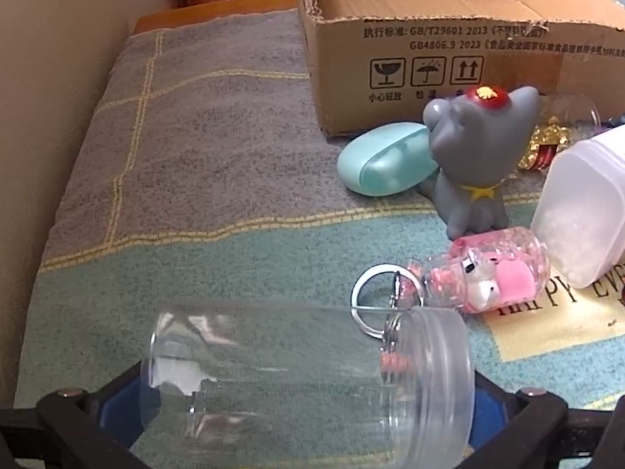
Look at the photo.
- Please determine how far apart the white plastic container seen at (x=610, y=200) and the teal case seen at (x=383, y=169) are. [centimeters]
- Looks like 11.1 cm.
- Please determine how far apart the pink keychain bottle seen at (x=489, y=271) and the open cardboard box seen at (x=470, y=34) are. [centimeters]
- Looks like 13.8 cm.
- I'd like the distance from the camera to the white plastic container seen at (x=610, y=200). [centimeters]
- I'd say 16.4 cm.
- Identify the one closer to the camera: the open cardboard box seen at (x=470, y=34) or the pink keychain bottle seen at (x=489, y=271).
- The pink keychain bottle is nearer the lens.
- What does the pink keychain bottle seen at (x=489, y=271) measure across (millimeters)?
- Approximately 33 mm.
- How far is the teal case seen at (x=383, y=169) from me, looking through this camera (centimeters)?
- 23.3 cm, roughly.
